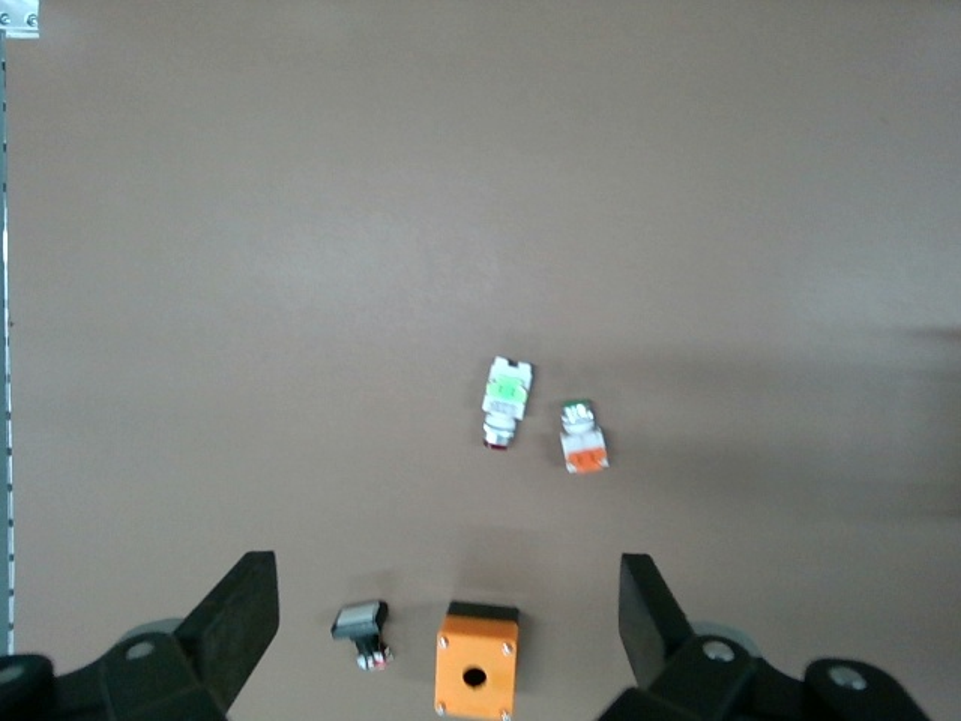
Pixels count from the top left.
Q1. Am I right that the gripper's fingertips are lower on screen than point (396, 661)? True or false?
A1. False.

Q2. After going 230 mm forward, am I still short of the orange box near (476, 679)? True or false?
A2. True.

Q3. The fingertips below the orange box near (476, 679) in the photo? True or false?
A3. False.

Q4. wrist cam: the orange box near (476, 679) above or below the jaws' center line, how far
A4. Down 255 mm.

